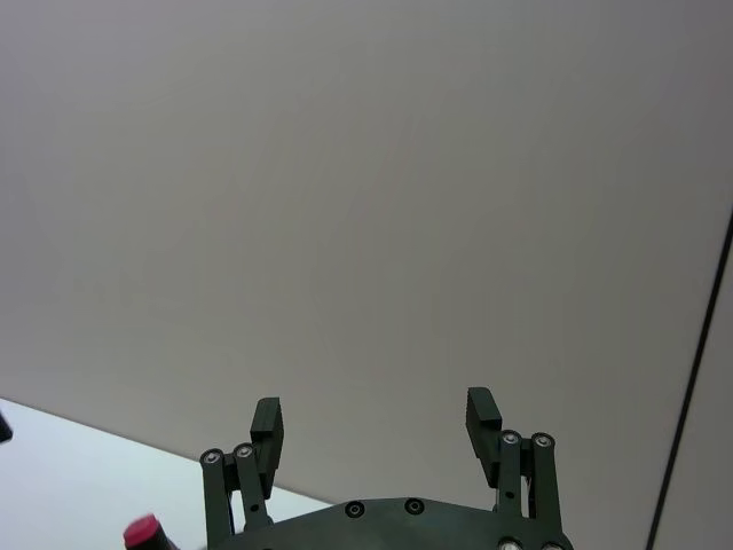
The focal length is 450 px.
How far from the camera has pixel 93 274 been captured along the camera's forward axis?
0.459m

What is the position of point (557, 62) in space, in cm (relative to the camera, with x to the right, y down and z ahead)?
(11.1, -12.2, 25.7)

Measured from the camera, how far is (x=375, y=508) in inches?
4.06

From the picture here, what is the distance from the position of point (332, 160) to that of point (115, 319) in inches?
11.90

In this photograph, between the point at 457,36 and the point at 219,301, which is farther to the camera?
the point at 219,301

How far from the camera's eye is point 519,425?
329mm

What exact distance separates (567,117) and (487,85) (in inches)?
2.01

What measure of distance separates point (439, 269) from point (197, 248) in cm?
21.6

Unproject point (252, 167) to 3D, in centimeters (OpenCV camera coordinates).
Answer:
(-8.7, -8.5, 35.4)

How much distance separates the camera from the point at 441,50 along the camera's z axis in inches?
10.96

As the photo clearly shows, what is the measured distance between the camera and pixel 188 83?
354mm

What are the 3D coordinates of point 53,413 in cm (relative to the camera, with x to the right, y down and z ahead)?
(-38.7, 17.1, 55.7)

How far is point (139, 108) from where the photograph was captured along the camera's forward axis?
380 mm

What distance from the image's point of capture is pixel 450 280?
0.318 metres

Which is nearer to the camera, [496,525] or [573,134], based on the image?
[496,525]

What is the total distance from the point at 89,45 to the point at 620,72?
1.336 ft

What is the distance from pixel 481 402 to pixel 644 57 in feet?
0.700

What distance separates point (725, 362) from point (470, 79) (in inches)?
9.03

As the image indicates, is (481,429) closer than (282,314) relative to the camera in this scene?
Yes

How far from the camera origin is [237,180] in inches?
14.26

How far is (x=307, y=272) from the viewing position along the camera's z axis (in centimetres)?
36.1

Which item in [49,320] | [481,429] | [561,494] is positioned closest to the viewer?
[481,429]

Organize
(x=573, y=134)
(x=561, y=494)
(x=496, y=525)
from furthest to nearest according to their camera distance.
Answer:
(x=561, y=494)
(x=573, y=134)
(x=496, y=525)
